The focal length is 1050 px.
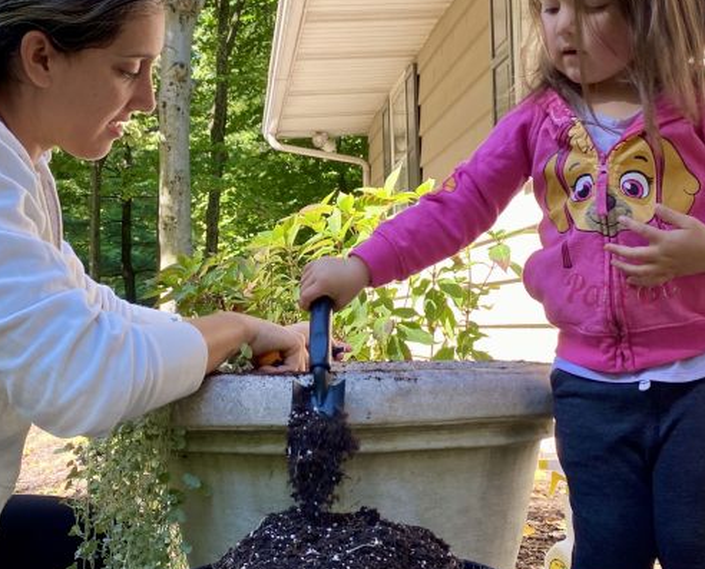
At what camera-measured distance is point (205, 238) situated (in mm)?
17605

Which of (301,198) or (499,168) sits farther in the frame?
(301,198)

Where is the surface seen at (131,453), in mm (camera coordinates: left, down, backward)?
(371, 283, -1772)

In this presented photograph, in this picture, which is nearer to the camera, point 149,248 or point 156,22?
point 156,22

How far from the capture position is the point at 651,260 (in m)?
1.49

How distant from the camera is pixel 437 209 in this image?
6.05ft

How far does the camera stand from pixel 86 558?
1830 millimetres

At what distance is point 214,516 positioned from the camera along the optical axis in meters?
1.73

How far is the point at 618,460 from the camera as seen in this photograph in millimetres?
1620

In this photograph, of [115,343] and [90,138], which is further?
[90,138]

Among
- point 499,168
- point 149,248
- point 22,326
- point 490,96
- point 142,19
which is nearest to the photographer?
point 22,326

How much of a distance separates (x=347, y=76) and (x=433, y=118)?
7.03ft

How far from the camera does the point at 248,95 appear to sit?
18480 mm

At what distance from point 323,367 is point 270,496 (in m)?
0.33

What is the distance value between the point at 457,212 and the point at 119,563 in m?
0.84

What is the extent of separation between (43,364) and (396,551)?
19.1 inches

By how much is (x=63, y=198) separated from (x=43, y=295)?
19.2m

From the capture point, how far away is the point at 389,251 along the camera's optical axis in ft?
5.80

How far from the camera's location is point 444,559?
1338mm

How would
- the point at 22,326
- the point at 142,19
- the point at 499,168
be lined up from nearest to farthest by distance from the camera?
the point at 22,326, the point at 142,19, the point at 499,168

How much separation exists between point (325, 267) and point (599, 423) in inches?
19.2

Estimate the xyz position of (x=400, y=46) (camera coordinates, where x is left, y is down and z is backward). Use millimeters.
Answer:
(-445, -2203, -9660)

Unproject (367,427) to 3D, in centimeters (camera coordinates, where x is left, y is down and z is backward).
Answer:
(-2, 21, -153)
